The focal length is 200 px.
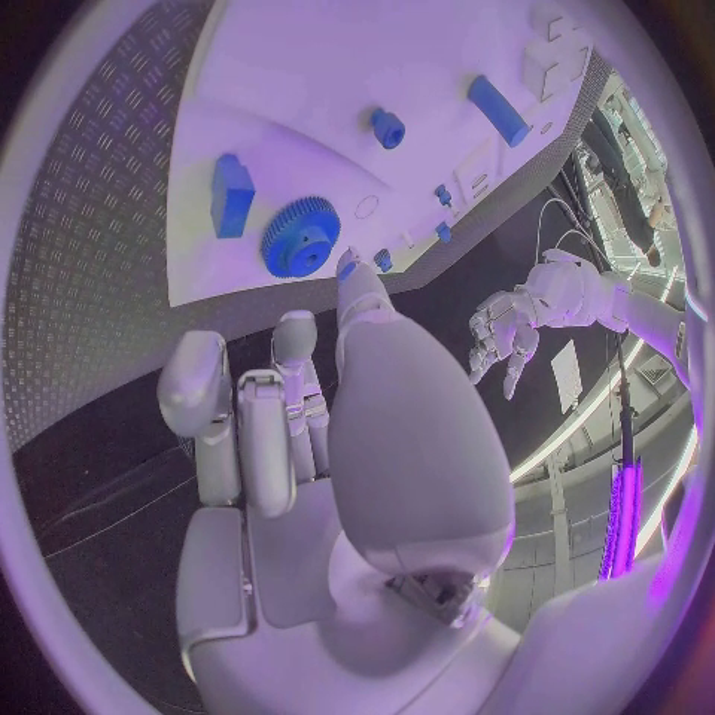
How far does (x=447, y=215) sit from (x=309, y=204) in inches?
9.82

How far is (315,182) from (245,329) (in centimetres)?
16.2

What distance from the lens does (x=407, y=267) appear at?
1.290ft

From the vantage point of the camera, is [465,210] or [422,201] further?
[465,210]

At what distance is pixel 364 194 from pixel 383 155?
3.7 centimetres

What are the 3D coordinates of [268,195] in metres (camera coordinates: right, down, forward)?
(-0.047, -0.074, 0.094)

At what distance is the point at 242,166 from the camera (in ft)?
0.204

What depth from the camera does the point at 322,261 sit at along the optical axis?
14.6 cm

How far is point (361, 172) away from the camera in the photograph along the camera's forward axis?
0.377 feet

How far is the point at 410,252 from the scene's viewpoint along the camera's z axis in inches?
12.64

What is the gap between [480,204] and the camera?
0.289 meters

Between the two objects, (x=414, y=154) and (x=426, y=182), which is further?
(x=426, y=182)

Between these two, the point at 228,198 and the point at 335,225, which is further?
the point at 335,225

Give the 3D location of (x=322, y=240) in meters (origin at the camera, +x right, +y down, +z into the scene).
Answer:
(-0.020, -0.063, 0.126)

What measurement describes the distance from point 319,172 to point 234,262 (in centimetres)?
7.6

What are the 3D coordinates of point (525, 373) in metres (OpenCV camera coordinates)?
(0.944, 0.069, 0.853)

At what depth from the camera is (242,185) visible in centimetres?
5.9

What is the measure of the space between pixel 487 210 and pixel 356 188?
0.390m

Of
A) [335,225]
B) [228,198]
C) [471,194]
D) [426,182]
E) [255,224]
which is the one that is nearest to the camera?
[228,198]

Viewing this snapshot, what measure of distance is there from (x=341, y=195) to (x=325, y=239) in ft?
0.101

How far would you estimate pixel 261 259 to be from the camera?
13.9 cm

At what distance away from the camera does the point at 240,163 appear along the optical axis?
68mm

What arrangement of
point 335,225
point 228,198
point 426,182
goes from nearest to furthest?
point 228,198
point 335,225
point 426,182
